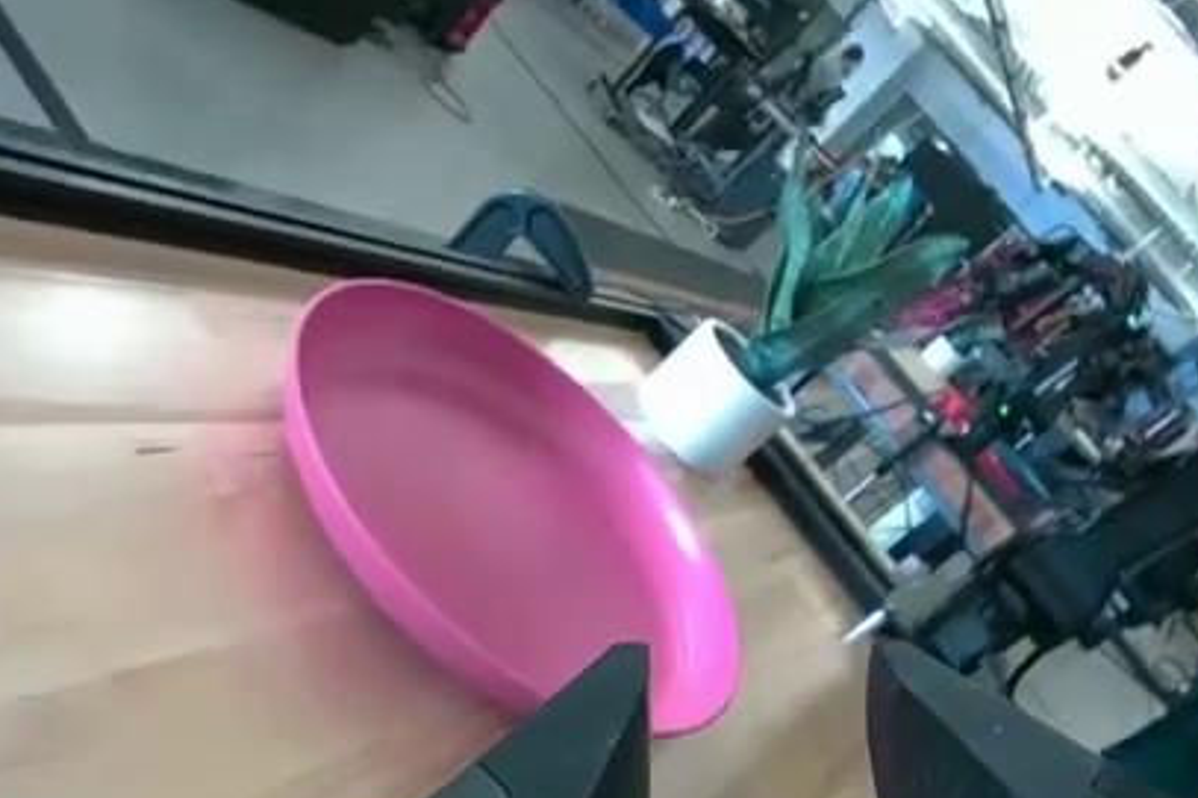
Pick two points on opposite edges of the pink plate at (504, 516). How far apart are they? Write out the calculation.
Physical size ≈ 23.7 cm
Opposite edges: (303, 319), (707, 723)
Size in pixels = √((707 − 303)² + (723 − 319)²) = 571 px
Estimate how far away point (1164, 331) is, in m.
2.593
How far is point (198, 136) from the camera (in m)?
2.239
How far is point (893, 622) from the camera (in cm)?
75.6
